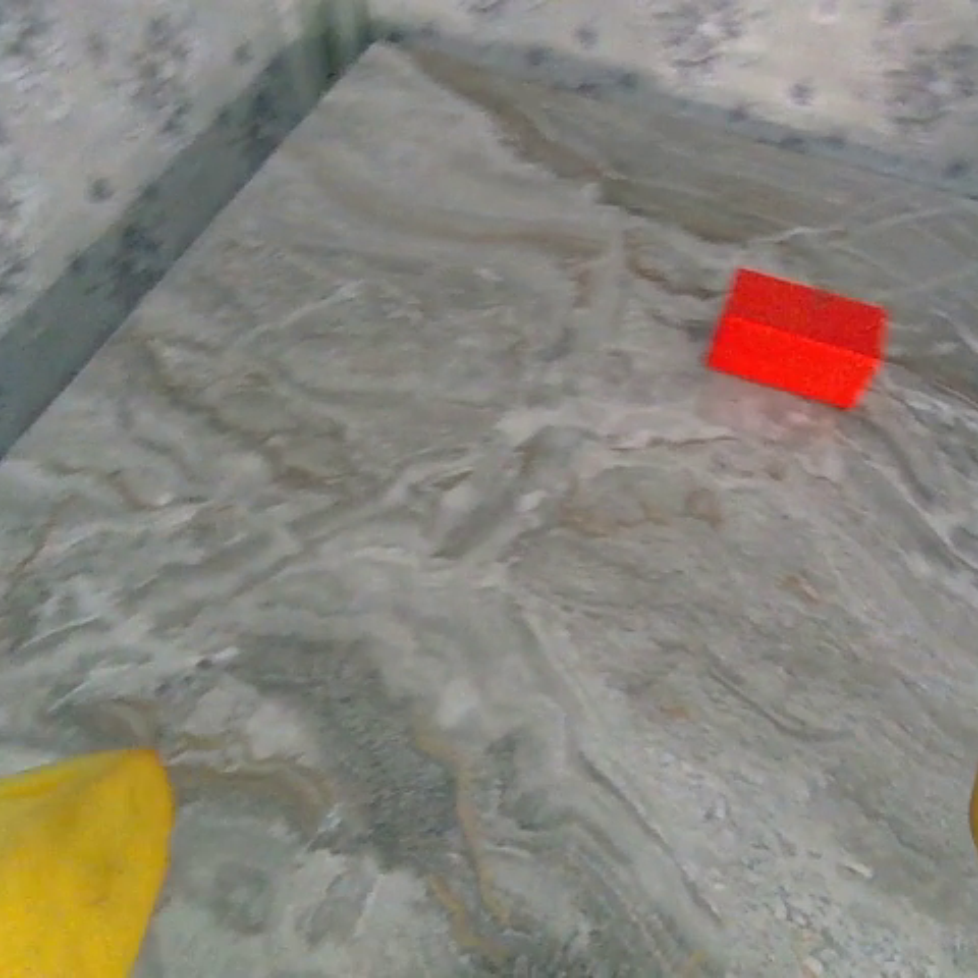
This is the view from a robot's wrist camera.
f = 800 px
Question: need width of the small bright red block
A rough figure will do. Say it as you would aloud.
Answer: four centimetres

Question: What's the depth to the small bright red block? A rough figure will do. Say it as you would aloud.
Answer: twenty-nine centimetres

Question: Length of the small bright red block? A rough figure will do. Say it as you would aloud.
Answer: six centimetres

